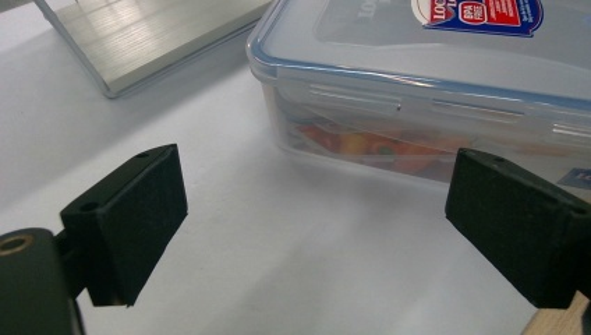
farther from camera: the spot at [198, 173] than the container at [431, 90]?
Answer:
Yes.
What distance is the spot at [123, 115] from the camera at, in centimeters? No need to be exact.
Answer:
Roughly 21 centimeters.
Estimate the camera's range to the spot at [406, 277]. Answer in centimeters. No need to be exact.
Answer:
Roughly 14 centimeters.
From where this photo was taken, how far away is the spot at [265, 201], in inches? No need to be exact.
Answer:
Roughly 6 inches.
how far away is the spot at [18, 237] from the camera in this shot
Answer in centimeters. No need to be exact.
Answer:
Roughly 6 centimeters.
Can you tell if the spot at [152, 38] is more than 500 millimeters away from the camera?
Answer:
No.
